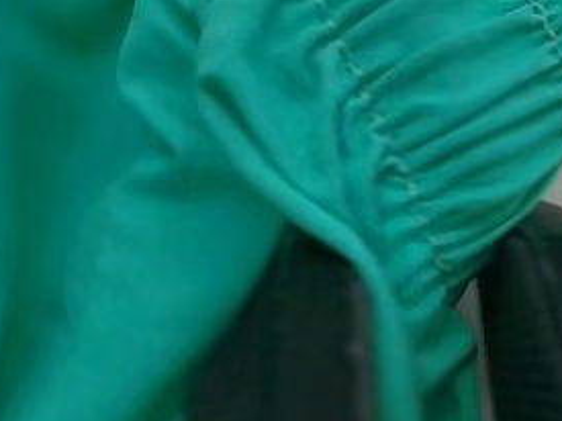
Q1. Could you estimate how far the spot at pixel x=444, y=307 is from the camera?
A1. around 7.5 cm

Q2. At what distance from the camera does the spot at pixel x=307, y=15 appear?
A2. around 8.2 cm

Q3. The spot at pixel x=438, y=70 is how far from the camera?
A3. around 7.7 cm

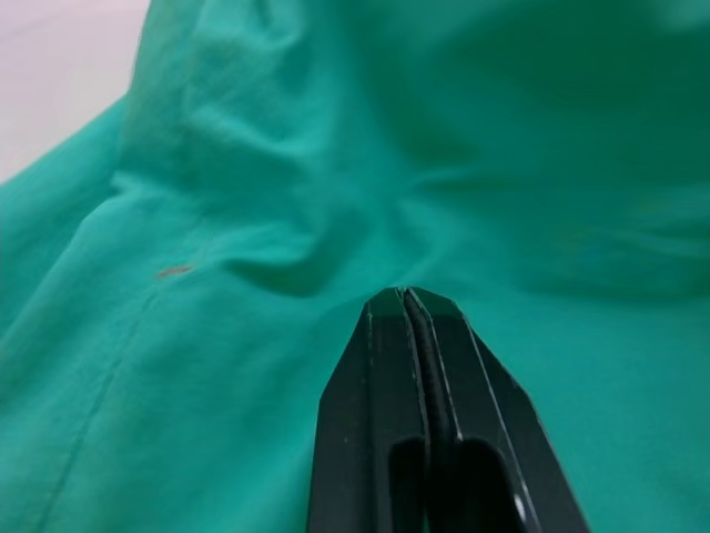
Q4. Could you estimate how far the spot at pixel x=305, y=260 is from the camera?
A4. around 9.5 cm

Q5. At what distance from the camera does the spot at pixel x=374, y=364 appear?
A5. around 6.6 cm

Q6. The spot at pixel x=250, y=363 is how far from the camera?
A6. around 8.3 cm

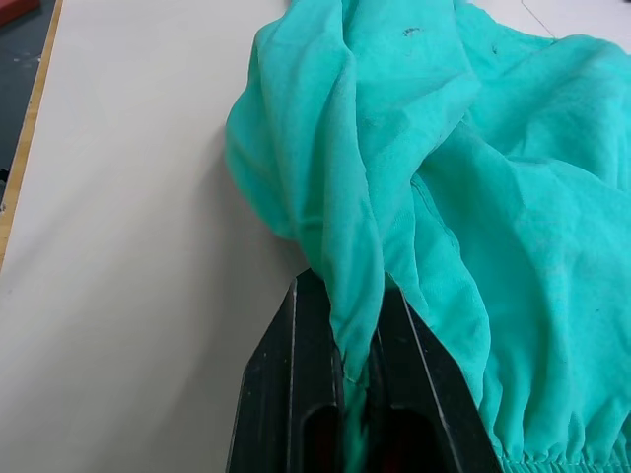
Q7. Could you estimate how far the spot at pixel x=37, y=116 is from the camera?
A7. around 17.0 cm

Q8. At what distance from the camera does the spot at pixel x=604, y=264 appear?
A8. around 10.8 cm

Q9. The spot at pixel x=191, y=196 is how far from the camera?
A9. around 16.2 cm

